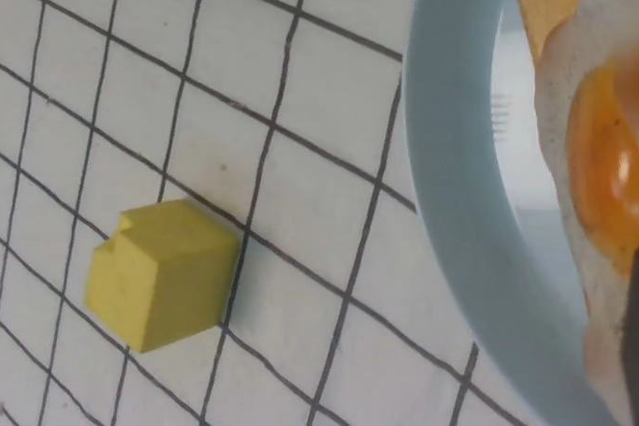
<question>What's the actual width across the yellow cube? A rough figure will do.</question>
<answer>About 5 cm.</answer>
